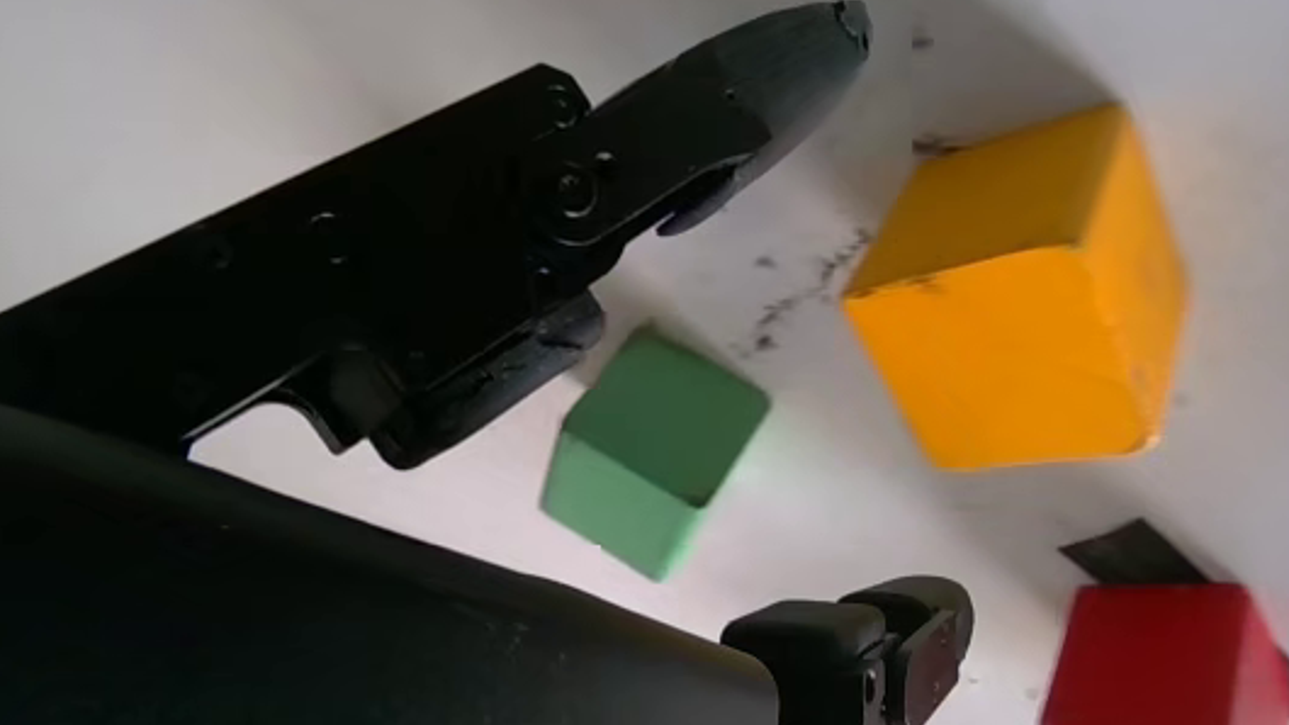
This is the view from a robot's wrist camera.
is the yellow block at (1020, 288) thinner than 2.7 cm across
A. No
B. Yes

A. No

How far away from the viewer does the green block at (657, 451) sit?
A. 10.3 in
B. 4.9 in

A. 10.3 in

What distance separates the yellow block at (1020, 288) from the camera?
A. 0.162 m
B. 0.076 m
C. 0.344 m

A. 0.162 m

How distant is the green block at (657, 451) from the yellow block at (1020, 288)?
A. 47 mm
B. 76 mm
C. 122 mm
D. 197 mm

C. 122 mm

